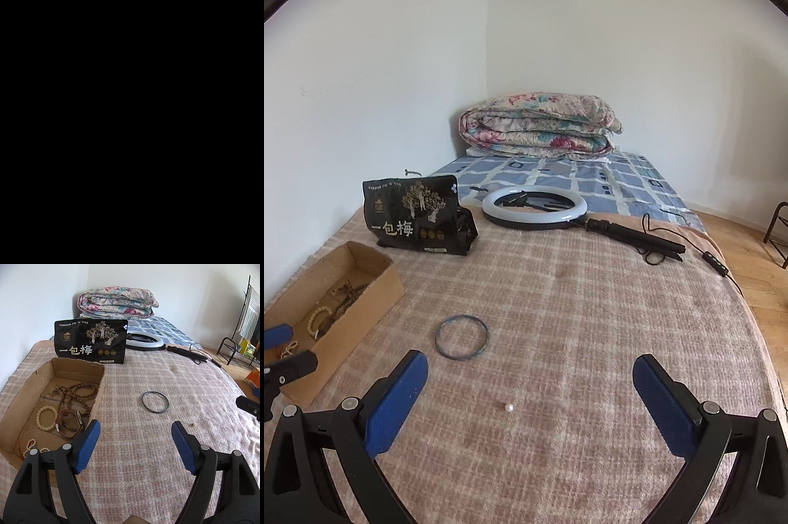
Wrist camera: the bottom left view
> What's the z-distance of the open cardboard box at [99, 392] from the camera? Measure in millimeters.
Its depth is about 219 mm.
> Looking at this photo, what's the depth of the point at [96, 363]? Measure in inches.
About 10.6 in.
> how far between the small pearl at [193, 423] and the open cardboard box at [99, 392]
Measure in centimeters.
Straight line: 22.2 cm.
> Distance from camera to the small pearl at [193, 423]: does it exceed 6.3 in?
Yep.
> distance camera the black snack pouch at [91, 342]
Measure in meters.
0.342 m.
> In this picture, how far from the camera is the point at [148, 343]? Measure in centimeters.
The point at [148, 343] sits about 47.8 cm away.
